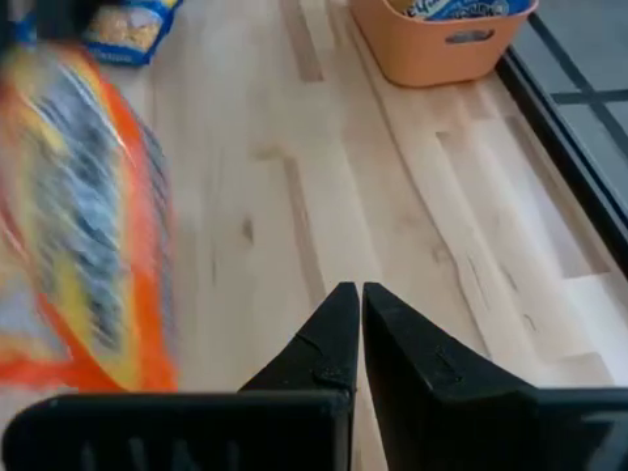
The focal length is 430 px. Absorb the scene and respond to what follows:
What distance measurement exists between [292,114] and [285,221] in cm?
12.0

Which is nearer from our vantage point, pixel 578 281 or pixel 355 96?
pixel 578 281

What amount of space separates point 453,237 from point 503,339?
84 millimetres

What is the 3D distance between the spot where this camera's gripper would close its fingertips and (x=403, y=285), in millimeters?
203

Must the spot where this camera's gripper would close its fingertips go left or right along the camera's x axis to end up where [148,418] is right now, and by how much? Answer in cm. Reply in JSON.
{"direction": "left", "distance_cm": 2.7}

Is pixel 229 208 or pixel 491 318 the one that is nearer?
pixel 491 318

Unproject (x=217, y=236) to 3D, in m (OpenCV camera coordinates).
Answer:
(-0.072, 0.001, 0.323)

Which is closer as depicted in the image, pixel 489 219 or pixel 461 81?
pixel 489 219

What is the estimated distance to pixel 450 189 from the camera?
35.5 cm

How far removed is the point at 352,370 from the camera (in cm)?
6.6

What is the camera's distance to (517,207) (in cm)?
34.7

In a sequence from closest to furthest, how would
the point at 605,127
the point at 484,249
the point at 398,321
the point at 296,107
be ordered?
the point at 398,321 → the point at 484,249 → the point at 296,107 → the point at 605,127

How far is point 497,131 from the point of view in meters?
0.40

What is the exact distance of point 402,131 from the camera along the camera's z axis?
39.0 centimetres

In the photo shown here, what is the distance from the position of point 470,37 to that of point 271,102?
0.615 ft

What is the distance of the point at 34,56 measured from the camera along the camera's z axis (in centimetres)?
15.3

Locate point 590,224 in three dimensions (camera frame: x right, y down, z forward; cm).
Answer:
(22.4, -0.9, 33.9)

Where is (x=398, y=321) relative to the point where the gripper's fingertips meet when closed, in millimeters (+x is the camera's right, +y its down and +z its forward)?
(3, -2, -27)

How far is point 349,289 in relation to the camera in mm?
99

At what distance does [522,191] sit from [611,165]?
1491 millimetres

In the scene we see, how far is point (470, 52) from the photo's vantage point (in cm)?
39.1

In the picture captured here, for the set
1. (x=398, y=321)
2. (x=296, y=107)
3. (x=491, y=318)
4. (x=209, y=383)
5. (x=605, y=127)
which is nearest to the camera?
(x=398, y=321)

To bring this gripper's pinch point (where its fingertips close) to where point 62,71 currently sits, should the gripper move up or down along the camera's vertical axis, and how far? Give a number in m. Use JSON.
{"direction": "up", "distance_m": 0.077}

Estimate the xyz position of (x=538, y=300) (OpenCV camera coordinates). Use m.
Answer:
(0.161, 0.046, 0.302)

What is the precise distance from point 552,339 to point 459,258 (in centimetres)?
8.2

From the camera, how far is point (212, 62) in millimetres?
436
